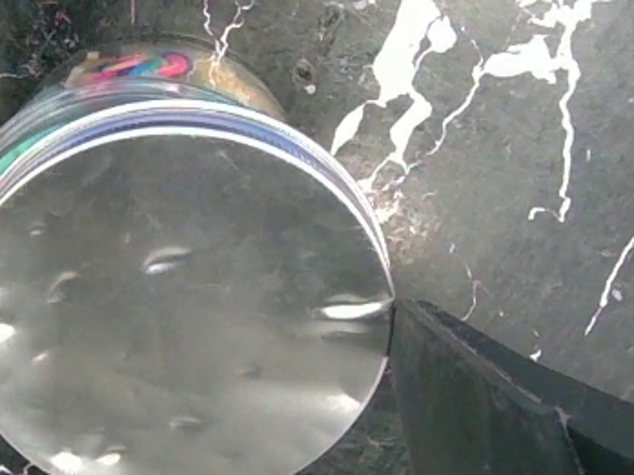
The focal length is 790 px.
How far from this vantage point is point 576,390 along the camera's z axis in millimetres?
105

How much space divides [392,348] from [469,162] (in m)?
0.09

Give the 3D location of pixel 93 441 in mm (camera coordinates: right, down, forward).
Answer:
(-44, 41, 153)

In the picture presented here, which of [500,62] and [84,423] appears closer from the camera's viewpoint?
[84,423]

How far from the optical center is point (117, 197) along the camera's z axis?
0.434 feet

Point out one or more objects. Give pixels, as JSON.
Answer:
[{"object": "round clear lid", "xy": [172, 301]}]

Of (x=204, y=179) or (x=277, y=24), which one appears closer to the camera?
(x=204, y=179)

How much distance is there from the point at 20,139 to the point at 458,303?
14.2 centimetres

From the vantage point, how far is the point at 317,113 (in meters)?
0.21

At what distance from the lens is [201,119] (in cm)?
13.5

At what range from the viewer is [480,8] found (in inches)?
8.16

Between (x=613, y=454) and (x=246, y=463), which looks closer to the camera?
(x=613, y=454)

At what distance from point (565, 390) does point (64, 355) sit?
8.7 cm

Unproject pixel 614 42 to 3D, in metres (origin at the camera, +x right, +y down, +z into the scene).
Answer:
(0.075, -0.050, 0.216)

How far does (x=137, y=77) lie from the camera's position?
161 millimetres

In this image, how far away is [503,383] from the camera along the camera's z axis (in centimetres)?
10.5

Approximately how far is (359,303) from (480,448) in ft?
0.14

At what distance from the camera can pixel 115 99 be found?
143 millimetres
